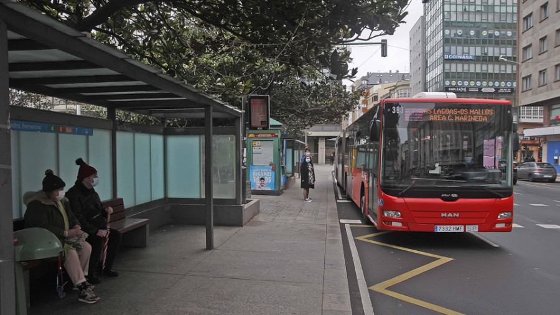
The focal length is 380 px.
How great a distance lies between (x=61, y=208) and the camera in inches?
157

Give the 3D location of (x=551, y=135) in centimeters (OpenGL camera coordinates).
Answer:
(2426, 197, -3356)

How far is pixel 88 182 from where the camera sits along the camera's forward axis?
14.8 ft

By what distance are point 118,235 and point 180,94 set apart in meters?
2.05

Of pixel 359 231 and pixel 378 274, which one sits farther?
pixel 359 231

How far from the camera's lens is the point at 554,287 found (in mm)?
5016

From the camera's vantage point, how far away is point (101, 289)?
450 cm

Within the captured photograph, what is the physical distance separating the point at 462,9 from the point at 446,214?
2962 inches

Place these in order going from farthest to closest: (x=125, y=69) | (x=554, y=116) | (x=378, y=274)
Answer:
(x=554, y=116) > (x=378, y=274) > (x=125, y=69)

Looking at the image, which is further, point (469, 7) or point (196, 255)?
point (469, 7)

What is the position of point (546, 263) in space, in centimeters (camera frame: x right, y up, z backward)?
(438, -173, -617)

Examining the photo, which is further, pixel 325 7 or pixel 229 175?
pixel 229 175

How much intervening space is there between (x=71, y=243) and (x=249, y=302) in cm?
203

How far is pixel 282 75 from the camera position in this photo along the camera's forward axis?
14359mm

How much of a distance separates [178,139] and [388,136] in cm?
458

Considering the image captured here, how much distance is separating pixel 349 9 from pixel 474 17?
76.8 meters

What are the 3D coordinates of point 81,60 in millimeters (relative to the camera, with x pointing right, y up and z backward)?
(-1947, 957, -3691)

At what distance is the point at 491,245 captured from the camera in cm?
738

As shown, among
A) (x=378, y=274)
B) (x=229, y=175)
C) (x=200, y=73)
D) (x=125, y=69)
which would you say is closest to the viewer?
(x=125, y=69)

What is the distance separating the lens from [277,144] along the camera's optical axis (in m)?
14.3

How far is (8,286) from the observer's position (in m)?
2.45

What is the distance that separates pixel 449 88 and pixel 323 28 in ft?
237

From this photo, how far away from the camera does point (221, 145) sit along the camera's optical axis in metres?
8.59
